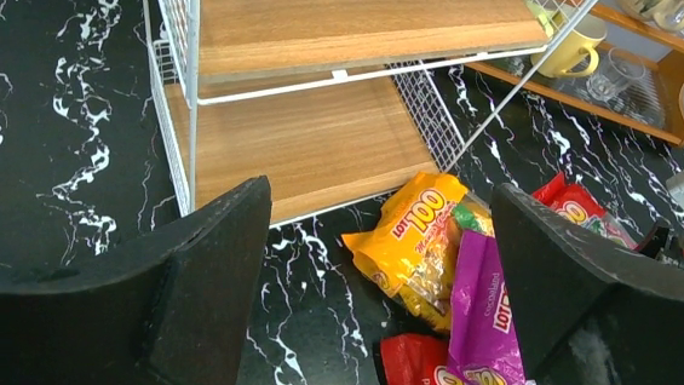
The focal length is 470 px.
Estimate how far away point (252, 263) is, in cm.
12.5
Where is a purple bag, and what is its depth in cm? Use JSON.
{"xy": [486, 358], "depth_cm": 37.8}
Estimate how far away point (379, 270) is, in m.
0.46
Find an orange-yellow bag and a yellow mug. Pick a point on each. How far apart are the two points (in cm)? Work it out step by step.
Orange-yellow bag: pixel (407, 256), depth ~ 46.0 cm
Yellow mug: pixel (590, 32), depth ~ 68.4 cm
Difference in the image plane ~ 38.1 cm
Depth difference = 68.4 - 46.0 = 22.4 cm
Distance = sqrt(difference in the image plane**2 + depth difference**2) = sqrt(38.1**2 + 22.4**2) = 44.2 cm
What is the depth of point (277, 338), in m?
0.44
